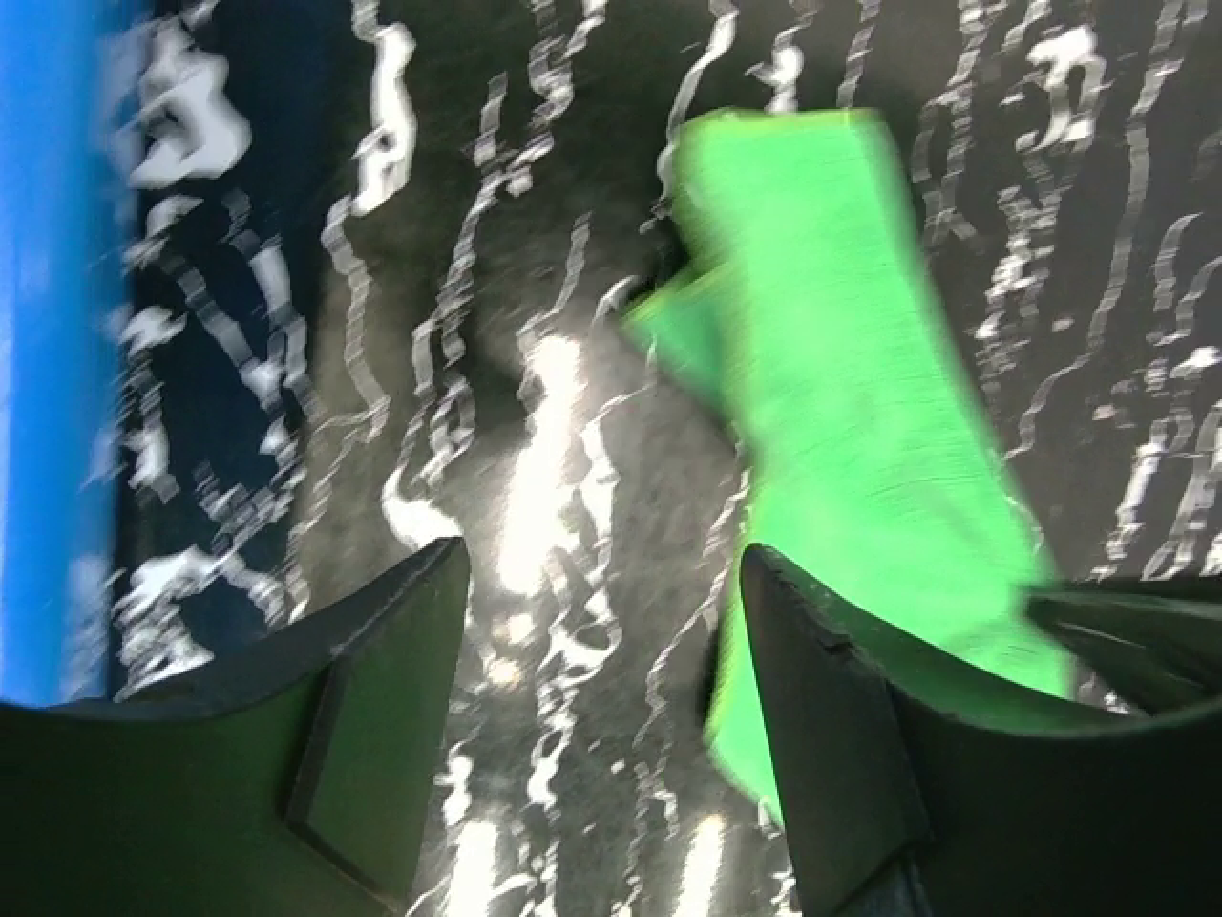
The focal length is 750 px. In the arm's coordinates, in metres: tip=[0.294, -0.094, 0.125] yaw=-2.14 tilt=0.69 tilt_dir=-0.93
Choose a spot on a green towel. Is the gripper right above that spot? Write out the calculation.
Green towel: pixel (860, 381)
Spot straight below the gripper: (515, 447)
Gap right in the picture ≈ 0.129 m
Gap up in the picture ≈ 0.021 m
Picture right, in the arm's axes = (cos(yaw), sin(yaw)) = (cos(-2.14), sin(-2.14)) = (-0.539, -0.842)
Picture up, in the arm's axes = (-sin(yaw), cos(yaw)) = (0.842, -0.539)
Move = gap right × picture right + gap up × picture up = 0.129 × (-0.539, -0.842) + 0.021 × (0.842, -0.539) = (-0.052, -0.120) m
New position = tip + move = (0.294, -0.094) + (-0.052, -0.120) = (0.242, -0.214) m
Length of the move = √((-0.052)² + (-0.120)²) = 0.131 m
Lined up (within 0.02 m)? 0.131 ≥ 0.02, so no
